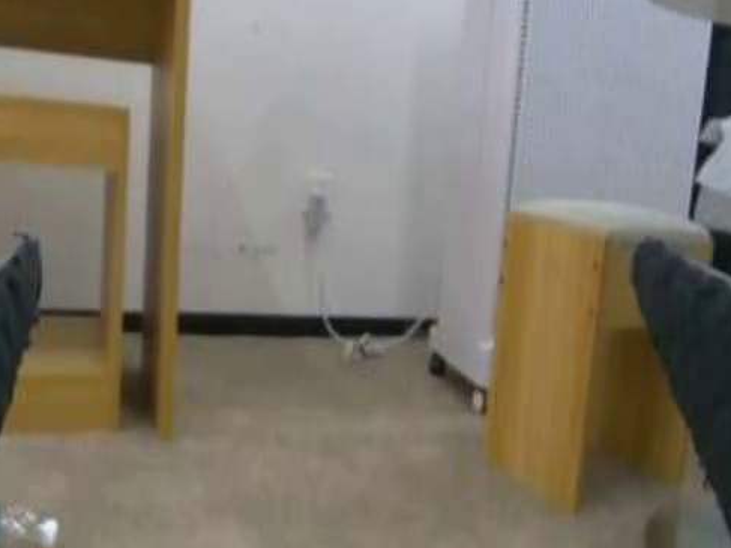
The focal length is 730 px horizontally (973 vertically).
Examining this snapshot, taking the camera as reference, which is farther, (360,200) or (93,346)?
(360,200)

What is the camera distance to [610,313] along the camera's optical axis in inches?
53.84

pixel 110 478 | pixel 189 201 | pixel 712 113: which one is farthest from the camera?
pixel 712 113

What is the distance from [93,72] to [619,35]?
1.337 metres

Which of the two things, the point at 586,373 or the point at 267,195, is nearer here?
the point at 586,373

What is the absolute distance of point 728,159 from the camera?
2.506 m

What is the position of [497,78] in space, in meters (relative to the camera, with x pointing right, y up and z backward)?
(0.308, 0.349, -1.763)

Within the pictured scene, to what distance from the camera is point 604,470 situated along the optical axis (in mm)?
1585

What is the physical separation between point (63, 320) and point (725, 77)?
2277 millimetres

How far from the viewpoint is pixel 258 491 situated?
1273mm

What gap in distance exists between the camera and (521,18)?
168.7 cm

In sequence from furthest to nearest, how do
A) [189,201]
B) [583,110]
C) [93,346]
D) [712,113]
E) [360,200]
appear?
[712,113] > [360,200] > [189,201] > [583,110] > [93,346]

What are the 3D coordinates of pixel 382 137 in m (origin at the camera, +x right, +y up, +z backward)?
(0.045, 0.312, -2.218)

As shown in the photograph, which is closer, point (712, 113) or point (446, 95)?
point (446, 95)

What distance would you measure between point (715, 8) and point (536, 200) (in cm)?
42.3

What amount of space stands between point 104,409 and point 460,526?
2.275 ft

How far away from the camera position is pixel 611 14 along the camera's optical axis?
175.8 centimetres

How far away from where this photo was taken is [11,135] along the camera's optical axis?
127.0 cm

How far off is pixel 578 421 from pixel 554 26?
2.347ft

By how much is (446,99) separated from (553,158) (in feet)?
1.965

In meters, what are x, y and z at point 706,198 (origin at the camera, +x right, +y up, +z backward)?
(1.120, 0.188, -2.535)

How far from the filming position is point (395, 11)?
2192mm

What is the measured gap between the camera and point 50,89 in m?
1.843
